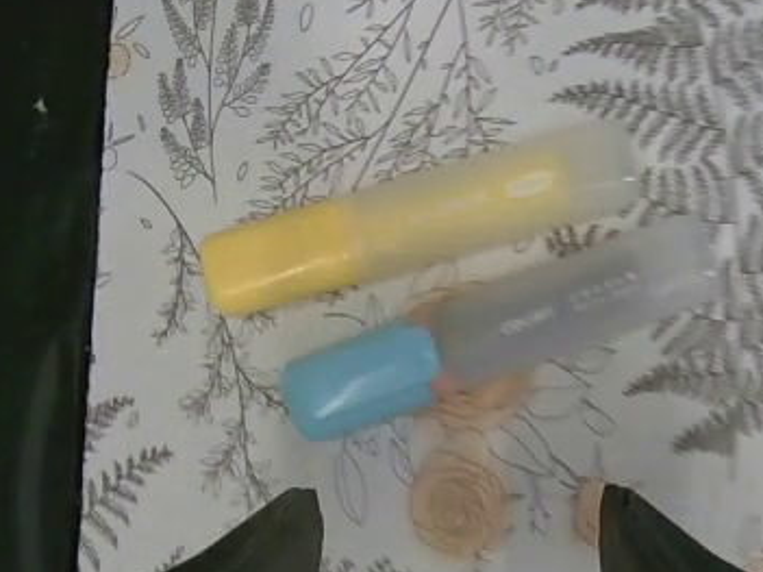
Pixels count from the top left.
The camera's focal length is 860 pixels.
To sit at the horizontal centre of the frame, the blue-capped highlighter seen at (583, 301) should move left.
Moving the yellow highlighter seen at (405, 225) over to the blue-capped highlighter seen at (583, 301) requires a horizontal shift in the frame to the right.
